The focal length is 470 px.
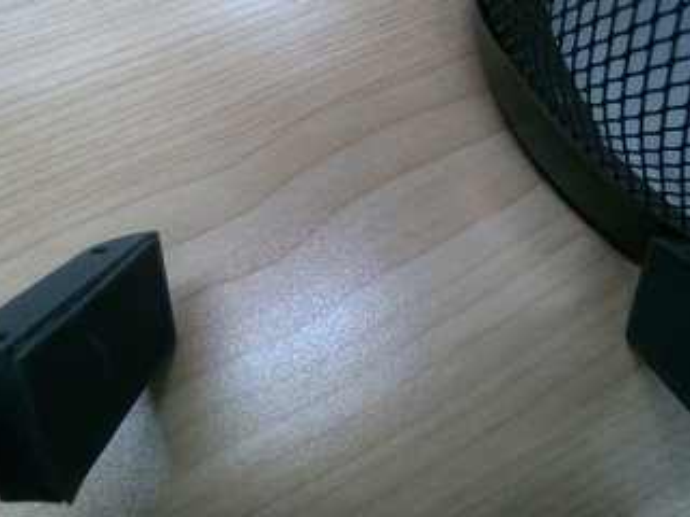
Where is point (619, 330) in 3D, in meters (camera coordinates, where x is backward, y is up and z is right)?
(-0.117, -0.019, 0.071)

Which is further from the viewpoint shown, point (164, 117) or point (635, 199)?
point (164, 117)

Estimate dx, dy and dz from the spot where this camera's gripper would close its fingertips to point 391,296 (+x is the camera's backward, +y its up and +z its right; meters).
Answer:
(-0.011, -0.008, -0.004)

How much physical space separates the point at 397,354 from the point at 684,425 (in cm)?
7.2

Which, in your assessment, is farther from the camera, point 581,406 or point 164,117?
point 164,117

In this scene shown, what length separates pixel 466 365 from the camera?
0.378 ft

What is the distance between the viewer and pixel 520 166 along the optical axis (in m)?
0.134

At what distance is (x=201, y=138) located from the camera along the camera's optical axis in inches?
5.50

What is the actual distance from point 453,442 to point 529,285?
45mm

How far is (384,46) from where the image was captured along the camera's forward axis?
0.151m

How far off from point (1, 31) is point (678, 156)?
0.679 ft

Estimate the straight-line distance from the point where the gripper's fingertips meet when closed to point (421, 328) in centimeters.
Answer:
1.8

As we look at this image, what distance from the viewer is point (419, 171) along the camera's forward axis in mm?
134

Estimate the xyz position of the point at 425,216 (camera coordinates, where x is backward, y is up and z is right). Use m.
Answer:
(-0.129, 0.012, 0.023)

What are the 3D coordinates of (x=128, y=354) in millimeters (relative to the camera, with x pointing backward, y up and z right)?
(-81, -16, -36)

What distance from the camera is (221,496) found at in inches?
4.30

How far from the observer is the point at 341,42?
0.152m

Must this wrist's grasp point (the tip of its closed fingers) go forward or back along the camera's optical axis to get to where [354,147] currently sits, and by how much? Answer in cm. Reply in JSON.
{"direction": "forward", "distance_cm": 2.7}

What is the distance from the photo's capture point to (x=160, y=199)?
133mm

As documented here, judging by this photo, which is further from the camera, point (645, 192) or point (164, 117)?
point (164, 117)

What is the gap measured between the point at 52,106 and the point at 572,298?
0.523ft

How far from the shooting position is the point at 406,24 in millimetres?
154

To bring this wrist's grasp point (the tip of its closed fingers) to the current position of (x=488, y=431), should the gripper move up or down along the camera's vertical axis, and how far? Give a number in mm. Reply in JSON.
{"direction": "down", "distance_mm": 39}

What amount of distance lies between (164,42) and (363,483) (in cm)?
14.4

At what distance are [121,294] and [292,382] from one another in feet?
0.163
